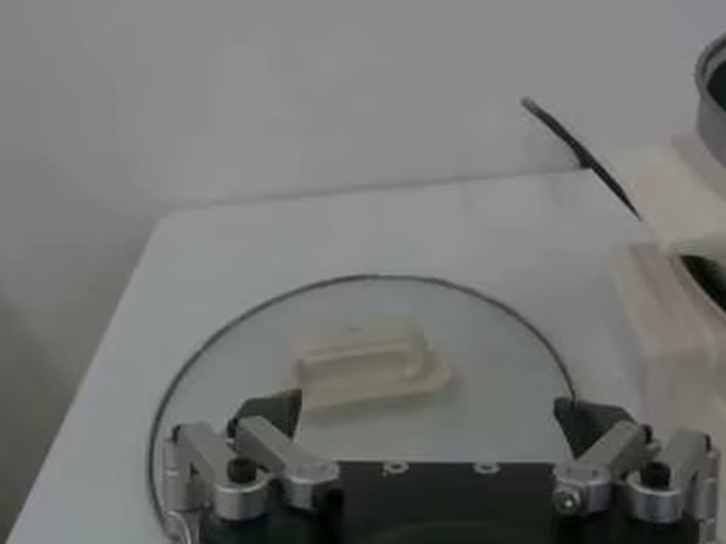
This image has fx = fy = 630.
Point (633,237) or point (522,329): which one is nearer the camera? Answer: Point (522,329).
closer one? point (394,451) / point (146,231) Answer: Point (394,451).
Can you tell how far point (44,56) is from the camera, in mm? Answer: 573 mm.
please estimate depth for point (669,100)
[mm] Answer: 617 mm.
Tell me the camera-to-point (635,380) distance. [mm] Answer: 419 mm.
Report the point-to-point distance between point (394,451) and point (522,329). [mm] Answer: 141 mm.
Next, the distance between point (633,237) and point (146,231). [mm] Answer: 488 mm.
